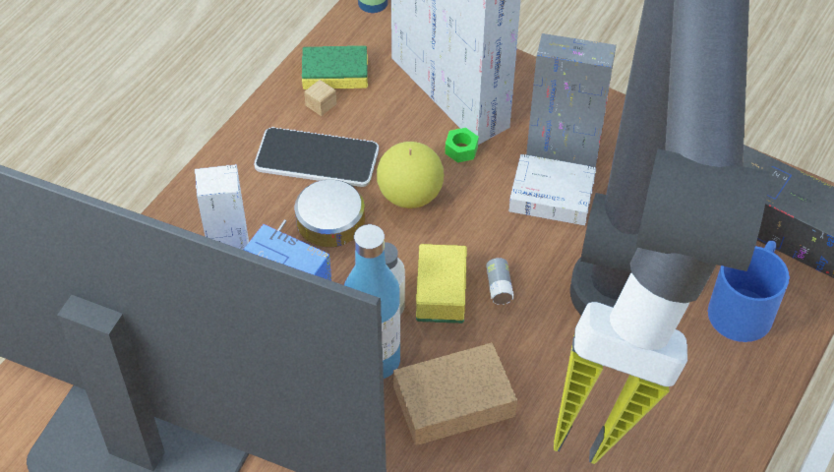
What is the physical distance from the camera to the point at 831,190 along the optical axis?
1.614 m

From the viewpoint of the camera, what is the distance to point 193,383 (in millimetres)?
1310

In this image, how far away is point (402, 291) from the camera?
1557 millimetres

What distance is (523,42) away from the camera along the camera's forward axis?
110.66 inches

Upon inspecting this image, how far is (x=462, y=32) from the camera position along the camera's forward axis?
5.354 ft

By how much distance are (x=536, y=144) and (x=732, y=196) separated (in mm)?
699

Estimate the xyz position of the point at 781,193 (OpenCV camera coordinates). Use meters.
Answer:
(0.435, -0.051, 1.611)

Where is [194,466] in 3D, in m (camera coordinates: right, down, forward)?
(-0.240, 0.249, 1.456)

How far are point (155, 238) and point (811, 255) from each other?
0.847m

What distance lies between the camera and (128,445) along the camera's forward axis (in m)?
1.426

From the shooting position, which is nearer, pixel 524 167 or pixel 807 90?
pixel 524 167

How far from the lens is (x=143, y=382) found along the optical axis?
1348 millimetres

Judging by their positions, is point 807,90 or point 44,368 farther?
point 807,90

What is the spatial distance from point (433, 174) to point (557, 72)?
19.3 cm

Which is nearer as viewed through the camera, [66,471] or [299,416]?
[299,416]

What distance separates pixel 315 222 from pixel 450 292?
0.633 ft

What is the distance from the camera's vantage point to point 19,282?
1.294 m
